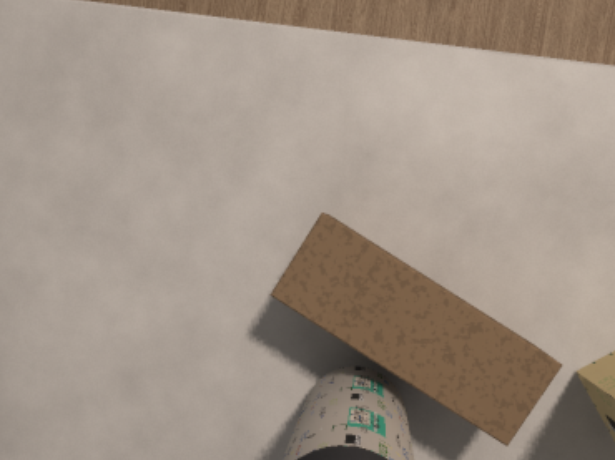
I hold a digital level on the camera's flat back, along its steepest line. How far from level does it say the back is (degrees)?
6
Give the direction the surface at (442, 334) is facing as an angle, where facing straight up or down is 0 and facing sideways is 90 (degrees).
0
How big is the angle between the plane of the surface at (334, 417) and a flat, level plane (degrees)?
90
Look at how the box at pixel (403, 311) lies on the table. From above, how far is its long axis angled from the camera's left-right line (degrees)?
32
